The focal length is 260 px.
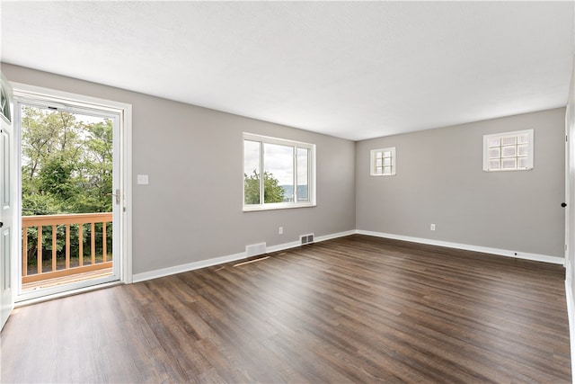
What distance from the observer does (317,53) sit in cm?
237

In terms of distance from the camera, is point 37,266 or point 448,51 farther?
point 37,266

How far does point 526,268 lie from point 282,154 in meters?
4.24

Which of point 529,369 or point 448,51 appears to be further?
point 448,51

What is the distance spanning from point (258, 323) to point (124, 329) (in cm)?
111

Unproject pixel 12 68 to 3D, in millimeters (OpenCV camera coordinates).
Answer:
(-2682, -1199, 2568)

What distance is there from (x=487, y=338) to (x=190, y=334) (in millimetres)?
2327

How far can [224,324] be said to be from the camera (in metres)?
2.27

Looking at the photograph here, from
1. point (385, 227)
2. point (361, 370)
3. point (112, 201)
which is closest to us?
point (361, 370)

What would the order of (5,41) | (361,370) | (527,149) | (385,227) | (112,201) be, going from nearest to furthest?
(361,370) → (5,41) → (112,201) → (527,149) → (385,227)

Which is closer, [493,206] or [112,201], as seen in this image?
[112,201]

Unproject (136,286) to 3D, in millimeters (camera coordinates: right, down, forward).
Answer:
(-1808, 1127, 3150)

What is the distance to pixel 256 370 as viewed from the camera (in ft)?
5.62

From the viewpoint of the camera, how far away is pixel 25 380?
1620 millimetres

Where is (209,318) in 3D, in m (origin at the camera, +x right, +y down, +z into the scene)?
(-0.70, 1.14, 2.37)

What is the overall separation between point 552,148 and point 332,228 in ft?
13.0

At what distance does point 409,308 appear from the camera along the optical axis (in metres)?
2.56

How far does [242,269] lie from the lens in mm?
3791

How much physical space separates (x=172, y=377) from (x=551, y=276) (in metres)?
4.50

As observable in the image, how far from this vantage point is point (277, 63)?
2.56 meters

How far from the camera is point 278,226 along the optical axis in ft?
16.3

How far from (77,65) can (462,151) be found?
230 inches

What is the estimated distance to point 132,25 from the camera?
195 cm
